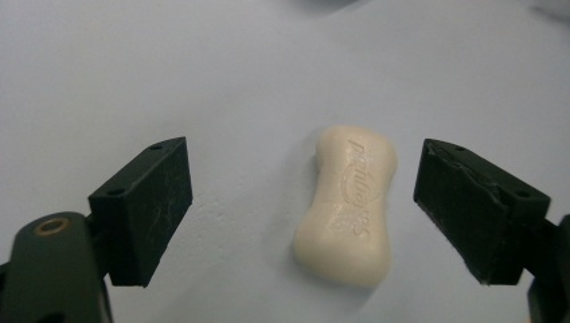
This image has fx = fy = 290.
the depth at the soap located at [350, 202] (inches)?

5.9 in

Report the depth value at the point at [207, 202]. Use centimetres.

17.1 cm

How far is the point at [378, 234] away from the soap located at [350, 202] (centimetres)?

2.1 cm

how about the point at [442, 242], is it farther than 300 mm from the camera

No

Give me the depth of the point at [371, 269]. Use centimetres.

13.9 cm

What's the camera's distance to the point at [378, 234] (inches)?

5.7 in

